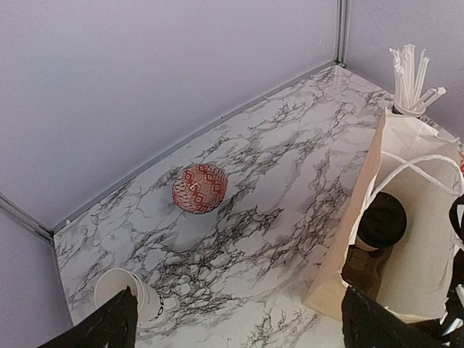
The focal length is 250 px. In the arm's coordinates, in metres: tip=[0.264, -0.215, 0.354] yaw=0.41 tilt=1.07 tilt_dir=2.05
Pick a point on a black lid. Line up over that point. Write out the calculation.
Black lid: pixel (382, 225)
Spot straight below the gripper: (267, 327)
Offset right in the image ≈ 0.182 m
Offset up in the image ≈ 0.115 m
Image right, in the arm's axes = (cos(yaw), sin(yaw)) = (cos(0.41), sin(0.41)) = (0.917, 0.399)
Image up, in the arm's axes = (-sin(yaw), cos(yaw)) = (-0.399, 0.917)
Move = offset right · image right + offset up · image up = 0.182 · (0.917, 0.399) + 0.115 · (-0.399, 0.917) = (0.121, 0.178) m
Goal = tip + move = (0.264, -0.215) + (0.121, 0.178) = (0.385, -0.037) m
Length of the move = √(0.121² + 0.178²) = 0.215 m
Lined up before moving (within 0.02 m)? 0.215 ≥ 0.02, so no
